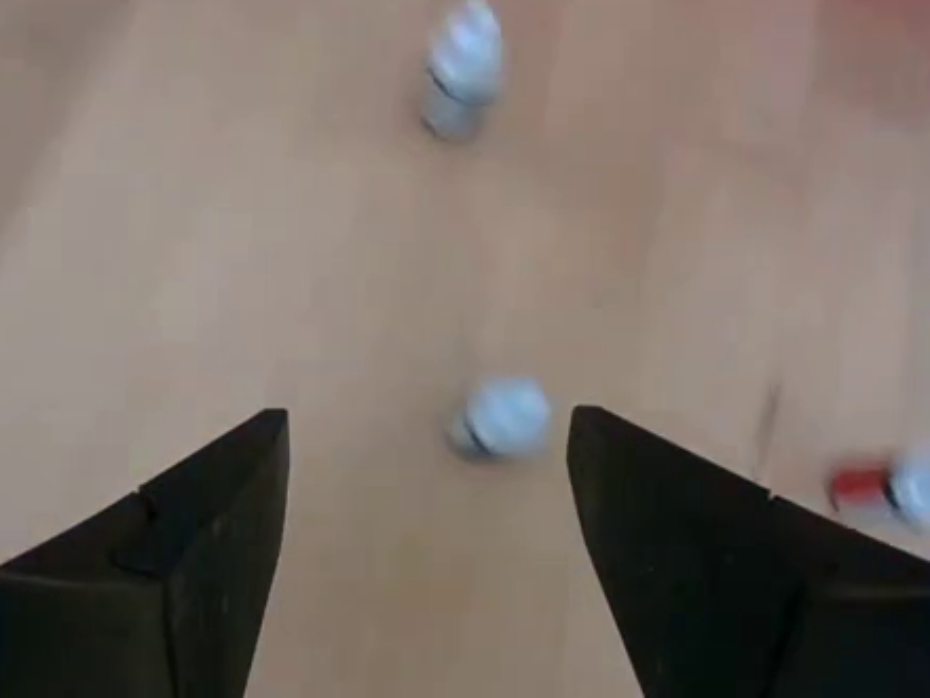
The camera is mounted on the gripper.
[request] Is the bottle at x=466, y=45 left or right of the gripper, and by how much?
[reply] 0.016 metres to the right
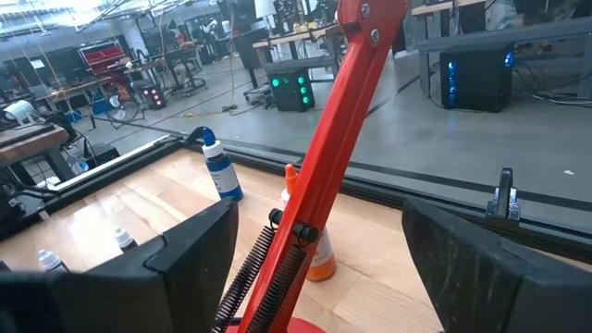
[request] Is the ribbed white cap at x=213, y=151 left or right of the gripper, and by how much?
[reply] 0.127 metres to the left
